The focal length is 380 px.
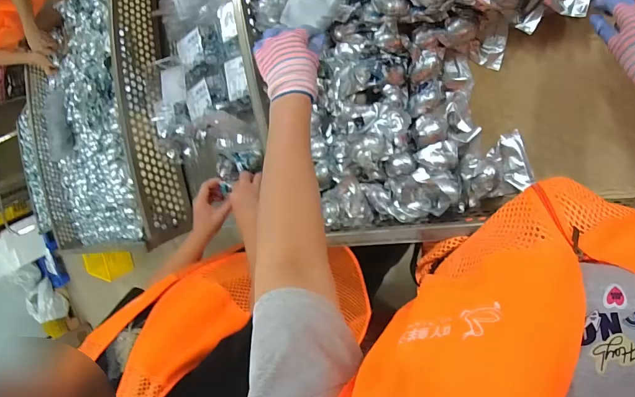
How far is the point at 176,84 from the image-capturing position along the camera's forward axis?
2.450ft

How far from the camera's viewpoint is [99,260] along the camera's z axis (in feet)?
8.002

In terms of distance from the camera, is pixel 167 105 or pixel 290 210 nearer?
pixel 290 210

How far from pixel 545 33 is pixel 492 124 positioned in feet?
0.559

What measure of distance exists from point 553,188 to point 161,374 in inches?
20.98

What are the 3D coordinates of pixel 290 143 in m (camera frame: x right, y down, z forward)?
(-0.031, -0.062, 0.425)

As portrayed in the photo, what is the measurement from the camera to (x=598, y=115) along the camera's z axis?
1.425ft

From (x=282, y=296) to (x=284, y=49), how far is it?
311 mm

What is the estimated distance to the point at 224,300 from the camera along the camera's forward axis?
0.567 m

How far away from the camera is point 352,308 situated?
759 millimetres

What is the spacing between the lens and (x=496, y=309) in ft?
0.765

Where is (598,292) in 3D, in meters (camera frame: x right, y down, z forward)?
(0.200, 0.062, 0.212)

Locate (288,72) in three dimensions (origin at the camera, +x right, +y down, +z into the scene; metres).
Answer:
(-0.039, -0.159, 0.462)

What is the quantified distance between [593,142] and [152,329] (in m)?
0.730

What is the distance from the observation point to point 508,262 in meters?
0.283

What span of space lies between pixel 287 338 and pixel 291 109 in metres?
0.268

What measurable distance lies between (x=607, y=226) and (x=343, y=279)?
57.1 cm

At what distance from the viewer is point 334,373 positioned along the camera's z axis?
0.863 ft

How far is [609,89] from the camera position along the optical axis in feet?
1.378
